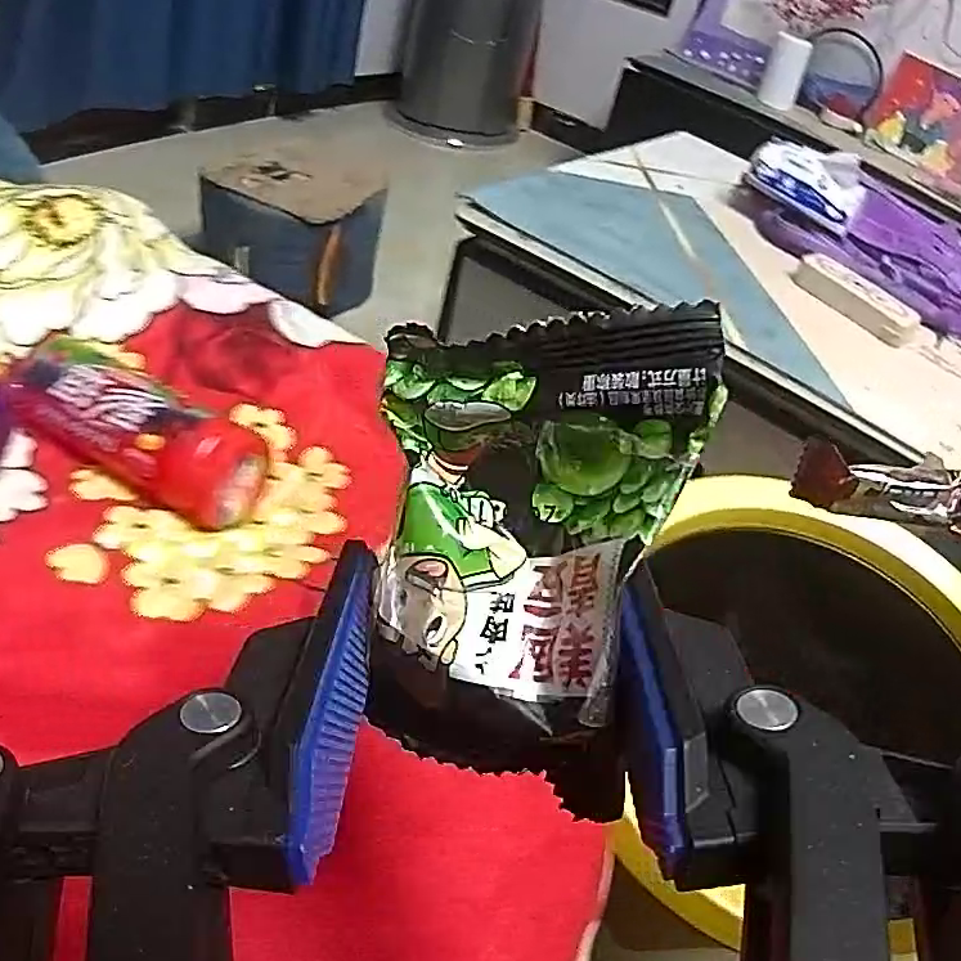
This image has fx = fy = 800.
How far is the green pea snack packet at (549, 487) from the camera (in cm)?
10.5
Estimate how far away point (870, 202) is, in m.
1.038
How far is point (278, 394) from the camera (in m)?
0.282
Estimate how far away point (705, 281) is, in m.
0.847
